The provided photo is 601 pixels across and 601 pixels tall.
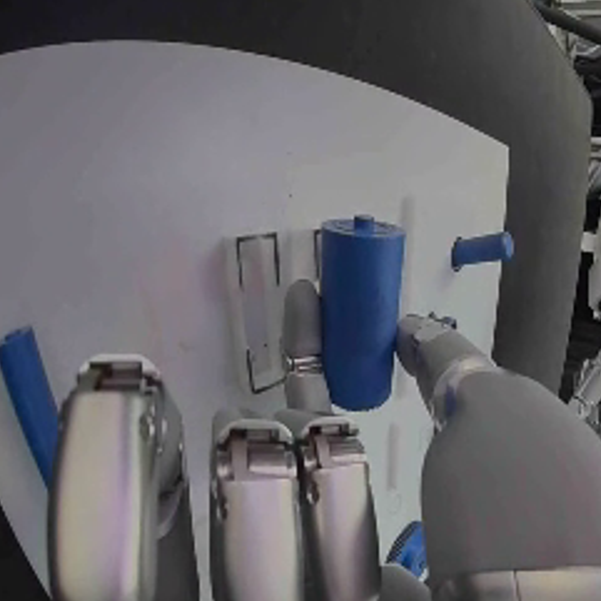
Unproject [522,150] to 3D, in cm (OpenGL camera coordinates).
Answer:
(22.8, 14.0, -29.9)

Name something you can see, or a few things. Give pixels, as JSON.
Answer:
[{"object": "small blue plastic cylinder", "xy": [360, 310]}]

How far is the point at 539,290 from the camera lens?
38.0 cm

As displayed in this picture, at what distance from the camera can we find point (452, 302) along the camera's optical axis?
240 mm

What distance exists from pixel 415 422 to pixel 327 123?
0.180 meters

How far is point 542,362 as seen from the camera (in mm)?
438

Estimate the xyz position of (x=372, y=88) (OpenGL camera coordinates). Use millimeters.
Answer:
(36, 97, -177)

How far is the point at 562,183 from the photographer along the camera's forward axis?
39.1 cm

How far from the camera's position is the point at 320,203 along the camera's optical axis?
0.547 feet

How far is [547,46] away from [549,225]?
0.199 meters

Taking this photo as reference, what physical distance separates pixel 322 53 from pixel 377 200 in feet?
0.234

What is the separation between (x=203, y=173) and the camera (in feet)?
0.443

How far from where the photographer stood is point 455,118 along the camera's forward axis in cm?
22.7

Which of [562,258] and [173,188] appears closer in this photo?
[173,188]

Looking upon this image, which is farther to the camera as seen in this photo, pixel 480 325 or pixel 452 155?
pixel 480 325

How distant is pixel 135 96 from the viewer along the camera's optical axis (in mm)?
117

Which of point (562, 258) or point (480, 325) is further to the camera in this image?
point (562, 258)

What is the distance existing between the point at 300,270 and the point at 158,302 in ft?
0.218
